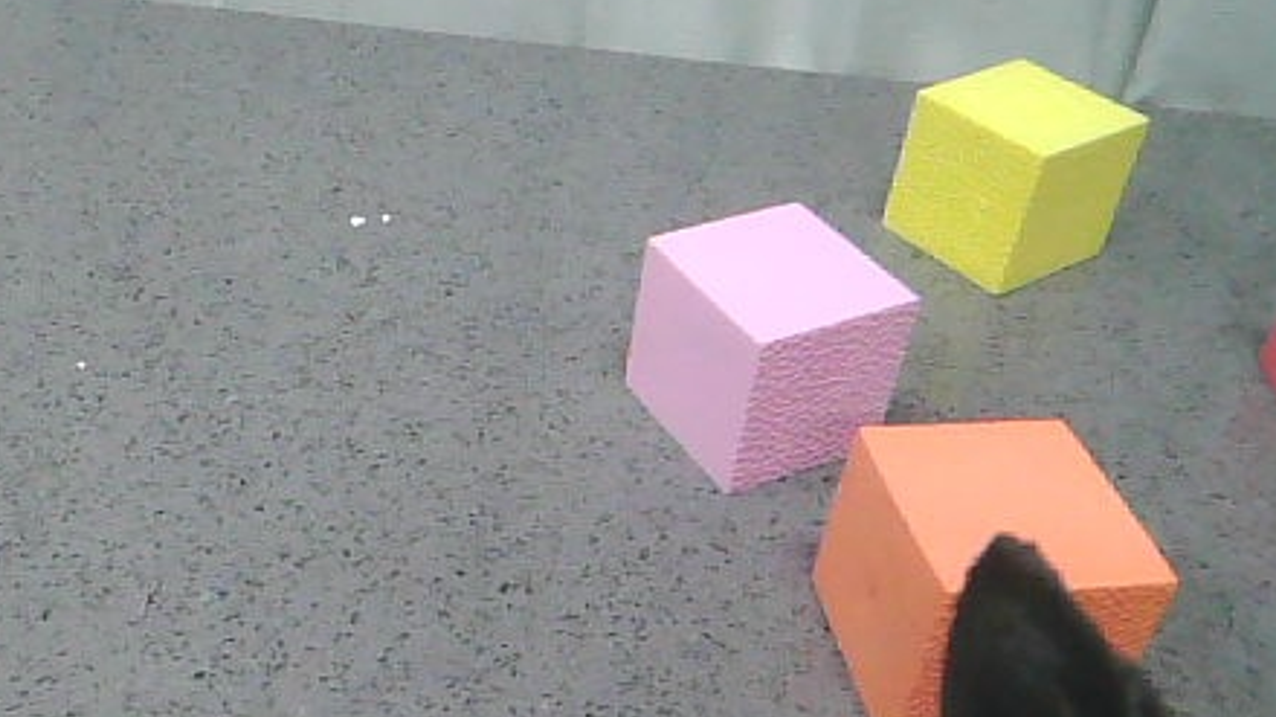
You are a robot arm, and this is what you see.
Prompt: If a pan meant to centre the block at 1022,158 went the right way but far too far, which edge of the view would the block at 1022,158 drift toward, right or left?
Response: left

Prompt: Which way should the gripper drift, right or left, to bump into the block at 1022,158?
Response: right

